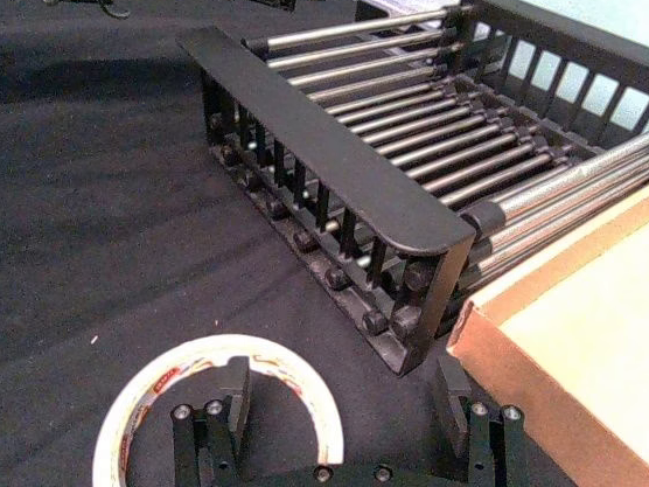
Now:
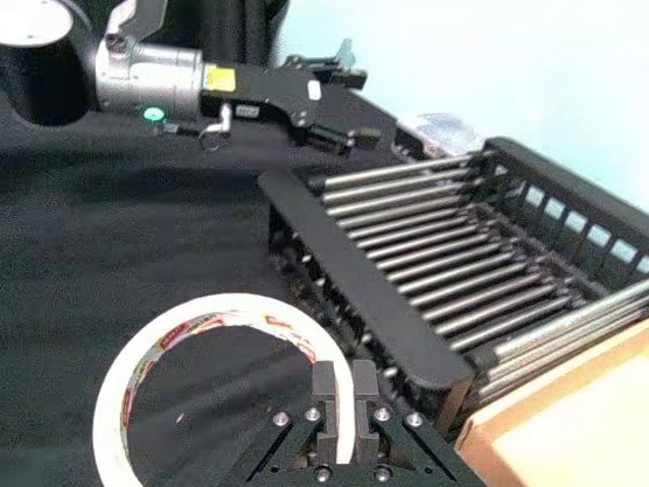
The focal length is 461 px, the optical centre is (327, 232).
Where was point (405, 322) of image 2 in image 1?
[381, 177]
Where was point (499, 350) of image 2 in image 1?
[502, 206]
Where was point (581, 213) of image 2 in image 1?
[581, 63]
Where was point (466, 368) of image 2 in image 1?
[464, 225]
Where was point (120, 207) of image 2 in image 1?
[22, 108]
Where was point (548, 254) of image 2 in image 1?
[540, 122]
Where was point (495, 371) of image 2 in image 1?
[497, 238]
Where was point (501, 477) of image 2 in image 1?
[512, 366]
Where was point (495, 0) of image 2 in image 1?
out of view
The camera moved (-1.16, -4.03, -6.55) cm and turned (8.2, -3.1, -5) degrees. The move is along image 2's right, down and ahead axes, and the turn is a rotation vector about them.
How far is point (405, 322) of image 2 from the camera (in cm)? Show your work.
Match in image 1: (381, 177)
Lens distortion: small
Corrected for the turn = (381, 177) rotated by (-8.2, 3.1, 5) degrees = (408, 249)
Disparity in y = 249 - 322 = -73 px
Pixels from centre = 249 - 232 = 17 px
Depth = (focal length * move down - pixels from centre * move ahead) / disparity = (461 * (-4.03) - 17 * (-6.55)) / (-73) = (-1857.83 - (-111.35)) / (-73) = -1746.48 / (-73) = 23.9 cm
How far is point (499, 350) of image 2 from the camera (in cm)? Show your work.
Match in image 1: (502, 206)
Lens distortion: small
Corrected for the turn = (502, 206) rotated by (-8.2, 3.1, 5) degrees = (531, 289)
Disparity in y = 289 - 350 = -61 px
Pixels from centre = 289 - 232 = 57 px
Depth = (focal length * move down - pixels from centre * move ahead) / disparity = (461 * (-4.03) - 57 * (-6.55)) / (-61) = (-1857.83 - (-373.35)) / (-61) = -1484.48 / (-61) = 24.3 cm
